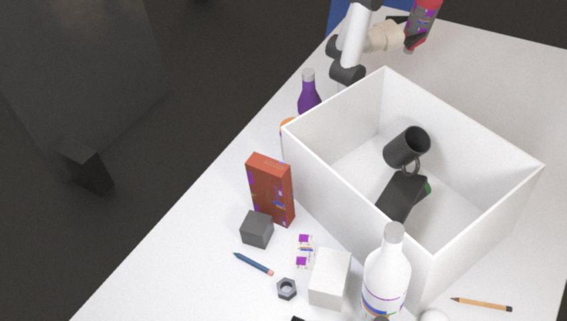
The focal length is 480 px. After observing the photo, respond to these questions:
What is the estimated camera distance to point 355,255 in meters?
1.000

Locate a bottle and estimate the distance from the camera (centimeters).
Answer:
[386, 277], 75.1 centimeters

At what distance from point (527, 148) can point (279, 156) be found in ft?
2.013

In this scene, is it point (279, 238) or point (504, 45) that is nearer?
point (279, 238)

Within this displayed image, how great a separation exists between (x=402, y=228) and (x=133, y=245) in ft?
4.995

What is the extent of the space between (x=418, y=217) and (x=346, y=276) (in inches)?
10.13

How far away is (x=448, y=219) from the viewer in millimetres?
1051

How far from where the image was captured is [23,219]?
6.912ft

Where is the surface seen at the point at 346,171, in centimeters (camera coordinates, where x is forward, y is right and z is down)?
(116.5, 15.3, 2.7)

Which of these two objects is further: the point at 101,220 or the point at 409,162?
the point at 101,220

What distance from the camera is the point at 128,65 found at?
229.9 cm

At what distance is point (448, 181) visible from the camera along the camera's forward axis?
43.43 inches

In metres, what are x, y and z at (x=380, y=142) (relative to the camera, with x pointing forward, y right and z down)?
(1.221, 0.250, -0.047)

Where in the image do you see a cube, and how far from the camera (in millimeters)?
(257, 229), 1011 millimeters

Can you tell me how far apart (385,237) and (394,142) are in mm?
398

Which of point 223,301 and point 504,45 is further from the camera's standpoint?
point 504,45

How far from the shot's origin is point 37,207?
7.041 feet

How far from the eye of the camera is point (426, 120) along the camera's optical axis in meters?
1.054

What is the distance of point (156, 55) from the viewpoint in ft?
7.995

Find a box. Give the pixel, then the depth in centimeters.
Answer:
(329,279), 90.5 centimeters

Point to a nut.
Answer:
(288,294)
